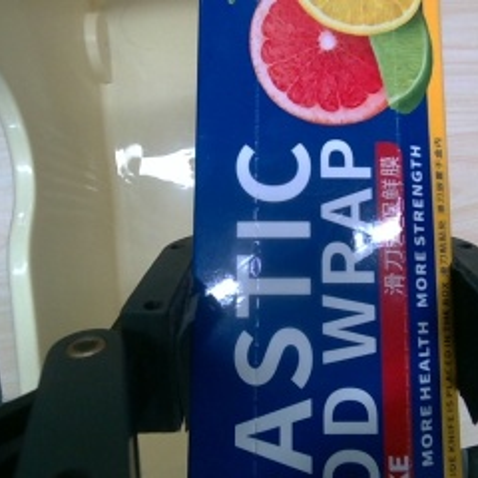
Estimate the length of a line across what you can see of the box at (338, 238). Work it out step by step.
Real size ≈ 5.2 cm
Edge pixels: (196, 238), (449, 238)
Size in the image = 449 − 196 = 253 px
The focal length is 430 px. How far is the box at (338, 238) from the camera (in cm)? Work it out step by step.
Depth = focal length × real size ÷ size in the image = 430 × 5.2 ÷ 253 = 8.8 cm
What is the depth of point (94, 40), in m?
0.324
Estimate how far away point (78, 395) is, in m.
0.057
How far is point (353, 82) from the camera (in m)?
0.092
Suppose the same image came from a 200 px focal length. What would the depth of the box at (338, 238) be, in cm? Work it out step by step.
Depth = focal length × real size ÷ size in the image = 200 × 5.2 ÷ 253 = 4.1 cm
